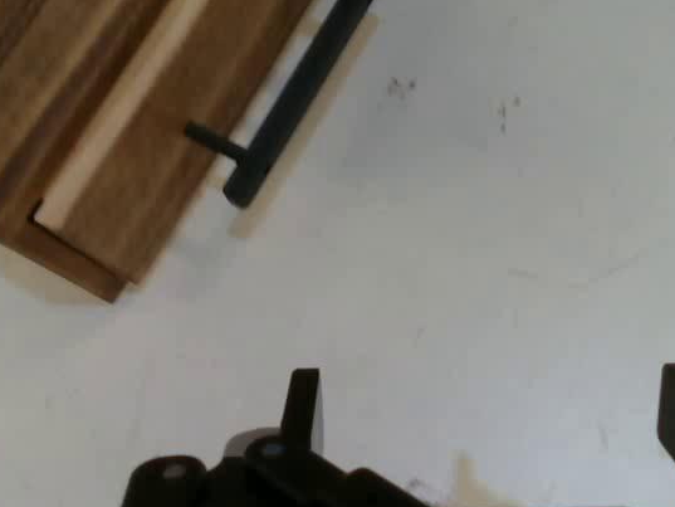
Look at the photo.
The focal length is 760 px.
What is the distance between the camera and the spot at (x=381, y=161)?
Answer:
I'd estimate 49.8 cm.
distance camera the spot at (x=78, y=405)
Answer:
I'd say 47.9 cm.
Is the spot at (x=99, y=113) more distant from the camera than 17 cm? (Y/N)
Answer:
Y
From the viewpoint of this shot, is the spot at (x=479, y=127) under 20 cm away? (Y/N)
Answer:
N
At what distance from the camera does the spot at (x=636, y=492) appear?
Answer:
Close to 41.5 cm.
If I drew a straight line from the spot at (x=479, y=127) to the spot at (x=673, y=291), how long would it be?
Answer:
Straight line: 15.5 cm.
